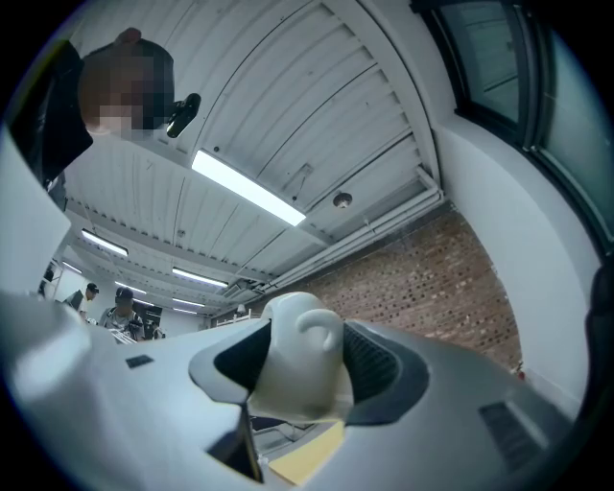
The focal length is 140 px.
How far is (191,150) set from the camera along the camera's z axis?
1021 mm

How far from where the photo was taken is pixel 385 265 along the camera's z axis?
185.3 cm

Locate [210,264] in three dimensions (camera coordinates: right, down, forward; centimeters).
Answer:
(-187.9, 33.6, 246.4)

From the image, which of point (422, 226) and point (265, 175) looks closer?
point (265, 175)

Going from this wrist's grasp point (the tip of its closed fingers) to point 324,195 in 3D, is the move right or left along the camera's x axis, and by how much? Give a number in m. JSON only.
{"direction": "right", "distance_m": 0.208}

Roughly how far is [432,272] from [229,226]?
273.9 centimetres

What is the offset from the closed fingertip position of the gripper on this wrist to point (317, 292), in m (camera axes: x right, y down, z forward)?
(0.161, 0.774, 2.403)

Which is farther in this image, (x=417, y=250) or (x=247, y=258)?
(x=247, y=258)

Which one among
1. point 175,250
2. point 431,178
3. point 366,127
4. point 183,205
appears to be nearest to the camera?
point 366,127

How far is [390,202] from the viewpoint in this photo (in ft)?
6.155

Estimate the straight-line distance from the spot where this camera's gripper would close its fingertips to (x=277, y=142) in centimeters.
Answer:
148.7

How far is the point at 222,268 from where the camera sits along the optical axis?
8.560 feet

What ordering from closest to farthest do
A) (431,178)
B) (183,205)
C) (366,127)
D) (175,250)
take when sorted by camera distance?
(366,127)
(431,178)
(183,205)
(175,250)

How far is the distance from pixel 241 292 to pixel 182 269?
65.26 inches

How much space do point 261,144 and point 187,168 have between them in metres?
0.764

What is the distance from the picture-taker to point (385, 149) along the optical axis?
4.161 feet

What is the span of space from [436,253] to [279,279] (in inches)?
100.55

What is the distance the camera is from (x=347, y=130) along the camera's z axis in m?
1.117

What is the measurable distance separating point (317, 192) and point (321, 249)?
1212 mm

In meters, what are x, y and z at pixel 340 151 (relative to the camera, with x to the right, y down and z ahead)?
(0.319, -0.958, 1.291)

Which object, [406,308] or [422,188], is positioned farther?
[422,188]

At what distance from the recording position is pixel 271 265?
3.028 m

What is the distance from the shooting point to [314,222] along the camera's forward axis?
83.45 inches

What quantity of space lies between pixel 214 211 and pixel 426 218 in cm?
284.6

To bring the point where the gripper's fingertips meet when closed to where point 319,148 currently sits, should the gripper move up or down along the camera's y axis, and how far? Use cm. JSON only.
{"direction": "up", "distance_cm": 101.1}

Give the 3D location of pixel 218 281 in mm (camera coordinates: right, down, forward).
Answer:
(-1854, 715, 2656)

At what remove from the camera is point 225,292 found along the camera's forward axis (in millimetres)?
3621
